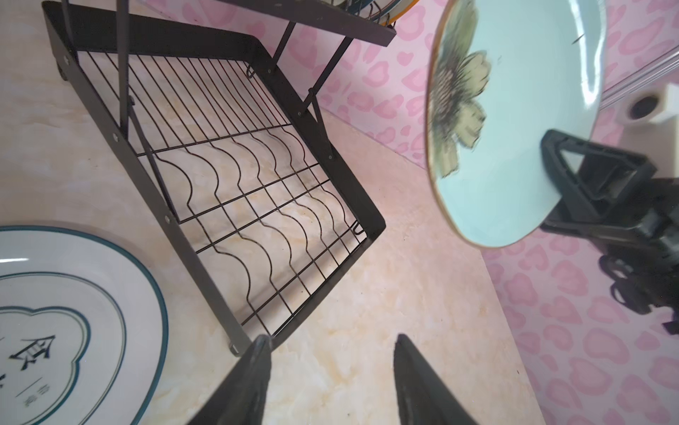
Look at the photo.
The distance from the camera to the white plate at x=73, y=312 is 20 centimeters.
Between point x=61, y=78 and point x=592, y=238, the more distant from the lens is point x=61, y=78.
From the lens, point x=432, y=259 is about 58 centimeters away.
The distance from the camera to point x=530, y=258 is 71 centimeters.
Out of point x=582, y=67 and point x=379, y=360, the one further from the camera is point x=379, y=360.
